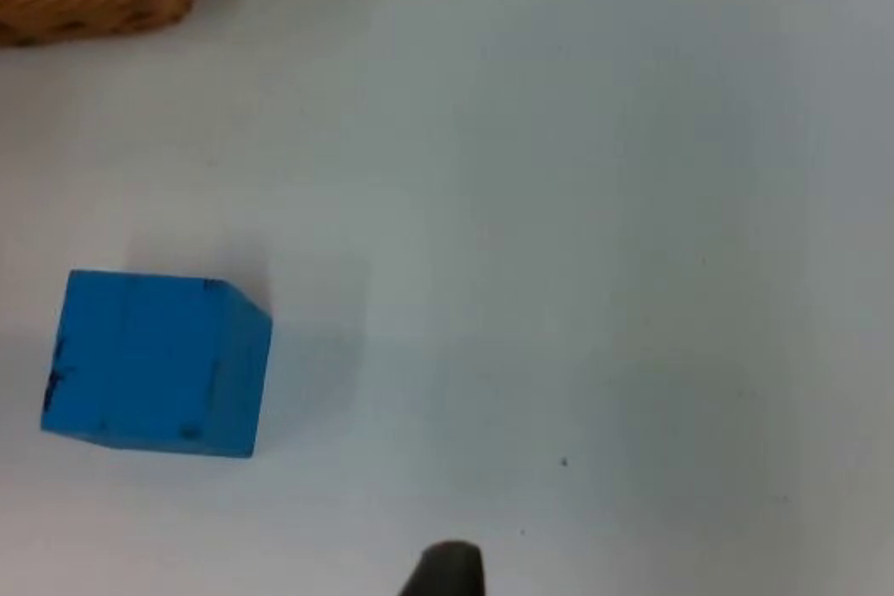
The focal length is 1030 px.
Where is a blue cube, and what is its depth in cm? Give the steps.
Position in the image: (154, 365)
Edge pixels: (54, 349), (264, 375)
Apparent span = sqrt((264 - 54)^2 + (375 - 349)^2) = 212 px
Real span ≈ 6.5 cm
Distance from the camera = focal length * real span / apparent span = 1030 * 6.5 / 212 = 31.6 cm
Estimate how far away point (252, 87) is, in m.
0.382
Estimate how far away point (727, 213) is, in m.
0.363
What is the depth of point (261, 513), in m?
0.345
